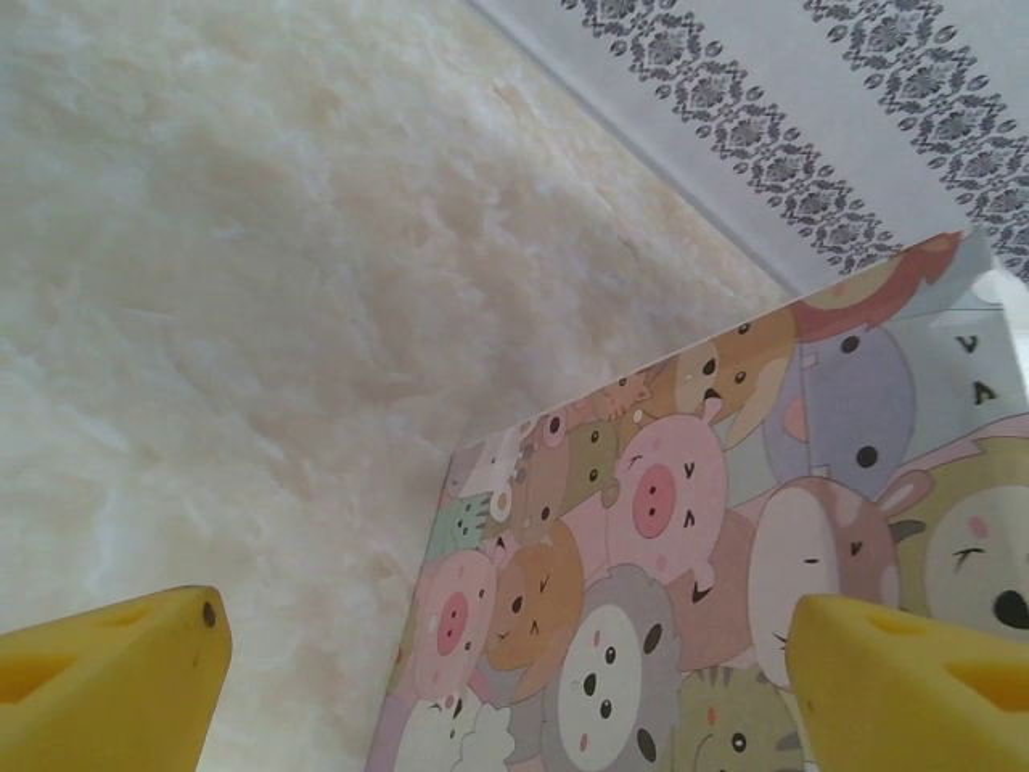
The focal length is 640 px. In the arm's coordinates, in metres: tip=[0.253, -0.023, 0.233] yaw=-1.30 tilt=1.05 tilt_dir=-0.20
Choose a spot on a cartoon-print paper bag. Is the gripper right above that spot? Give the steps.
Cartoon-print paper bag: pixel (631, 542)
Going straight down, the gripper lands at: (164, 655)
Error right in the picture ≈ 0.112 m
Error up in the picture ≈ 0.036 m
Picture right, in the arm's axes = (cos(yaw), sin(yaw)) = (cos(-1.30), sin(-1.30)) = (0.267, -0.964)
Picture up, in the arm's axes = (-sin(yaw), cos(yaw)) = (0.964, 0.267)
Move = error right × picture right + error up × picture up = 0.112 × (0.267, -0.964) + 0.036 × (0.964, 0.267) = (0.065, -0.098) m
Target = tip + move = (0.253, -0.023) + (0.065, -0.098) = (0.318, -0.121) m
Length of the move = √(0.065² + (-0.098)²) = 0.118 m
Lined up (within 0.02 m)? 0.118 ≥ 0.02, so no
